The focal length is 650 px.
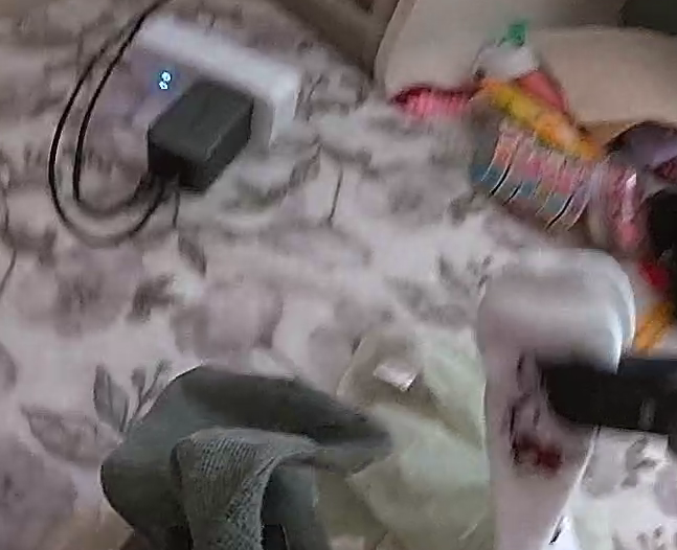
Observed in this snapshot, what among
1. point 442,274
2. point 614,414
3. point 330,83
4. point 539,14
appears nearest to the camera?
point 614,414

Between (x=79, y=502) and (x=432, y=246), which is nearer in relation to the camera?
(x=79, y=502)

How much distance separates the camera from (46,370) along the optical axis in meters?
0.301

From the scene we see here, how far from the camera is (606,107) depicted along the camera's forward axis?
0.475 meters

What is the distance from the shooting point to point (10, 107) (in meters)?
0.411

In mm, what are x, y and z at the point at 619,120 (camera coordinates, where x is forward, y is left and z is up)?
(465, -225, 126)

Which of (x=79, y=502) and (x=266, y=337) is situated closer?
(x=79, y=502)

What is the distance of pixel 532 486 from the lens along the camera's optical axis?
191 mm

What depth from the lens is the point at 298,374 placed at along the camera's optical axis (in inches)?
13.00

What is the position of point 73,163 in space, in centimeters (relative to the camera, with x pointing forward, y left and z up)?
(38.7, 16.7, 7.6)

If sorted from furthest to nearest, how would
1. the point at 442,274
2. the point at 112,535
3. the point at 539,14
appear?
the point at 539,14
the point at 442,274
the point at 112,535

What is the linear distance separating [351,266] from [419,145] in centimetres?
12.8

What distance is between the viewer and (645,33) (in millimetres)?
548

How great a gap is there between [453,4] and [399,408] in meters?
0.313

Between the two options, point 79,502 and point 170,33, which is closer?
point 79,502

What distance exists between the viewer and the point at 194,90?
1.275ft

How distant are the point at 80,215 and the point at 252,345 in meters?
0.134

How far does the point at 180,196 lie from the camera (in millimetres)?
384

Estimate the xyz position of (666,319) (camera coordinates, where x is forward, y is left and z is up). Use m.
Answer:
(0.424, -0.240, -0.023)

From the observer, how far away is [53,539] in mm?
252

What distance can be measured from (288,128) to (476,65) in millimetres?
183

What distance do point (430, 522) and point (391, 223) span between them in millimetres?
197

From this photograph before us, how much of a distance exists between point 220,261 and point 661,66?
44.0 centimetres
